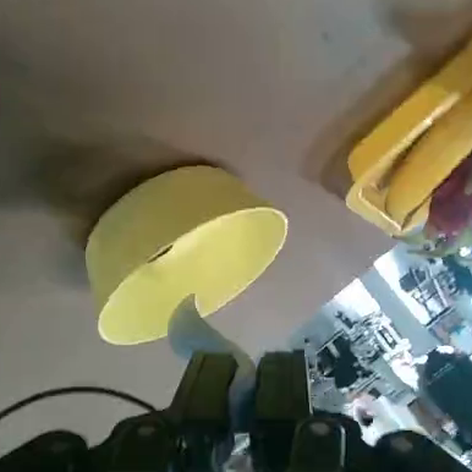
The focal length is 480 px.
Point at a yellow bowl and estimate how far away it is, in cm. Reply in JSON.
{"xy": [190, 251], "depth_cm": 31.9}
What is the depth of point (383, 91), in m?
0.323
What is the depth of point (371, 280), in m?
2.356
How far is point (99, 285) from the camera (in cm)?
23.7
